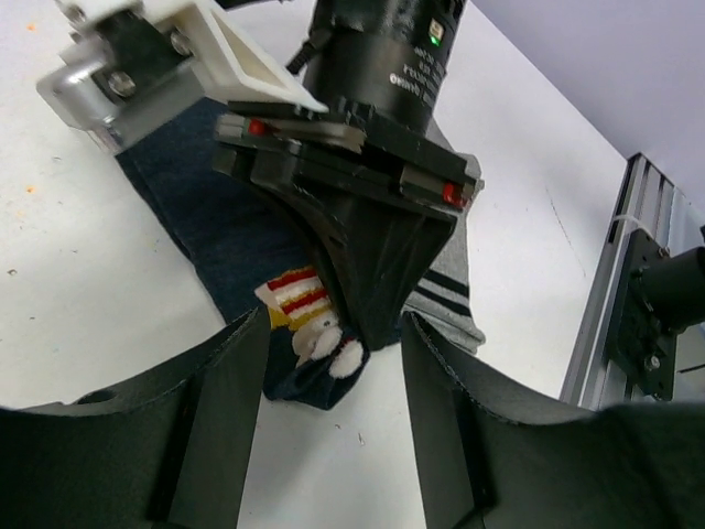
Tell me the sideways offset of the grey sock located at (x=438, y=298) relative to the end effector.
Around 6.3 cm to the right.
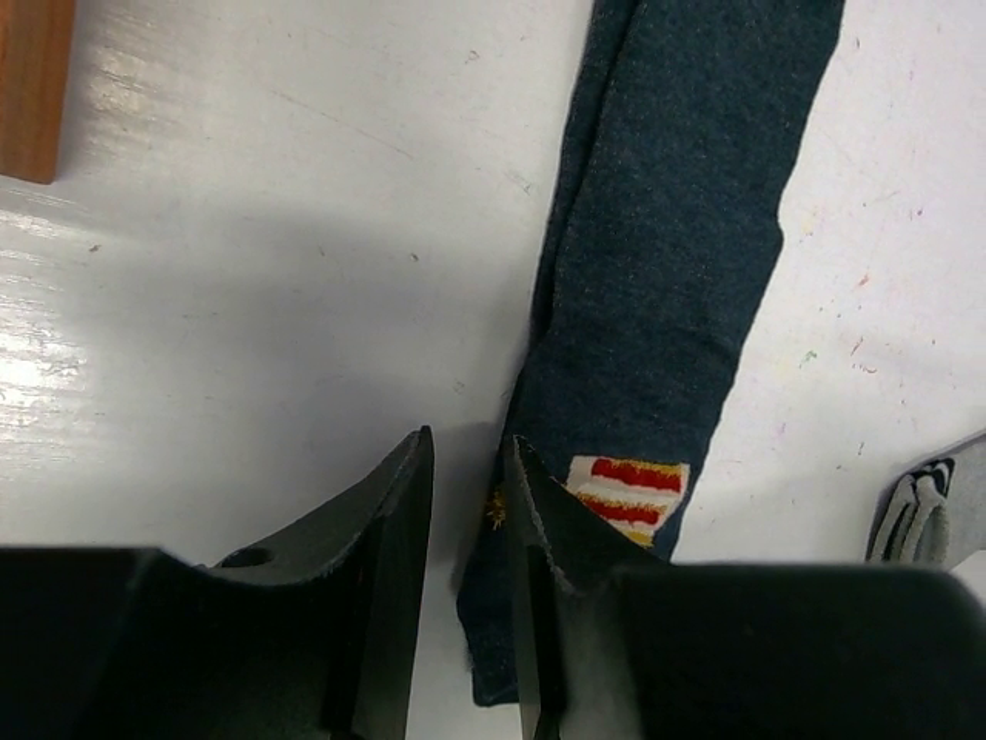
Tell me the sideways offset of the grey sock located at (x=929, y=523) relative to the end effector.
Around 20.4 cm to the right.
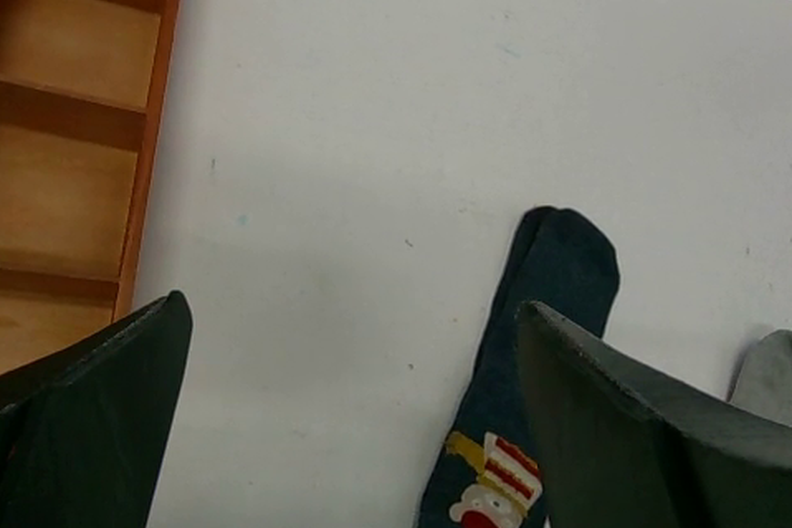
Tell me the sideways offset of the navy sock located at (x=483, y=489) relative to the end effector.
Around 6.7 cm to the right.
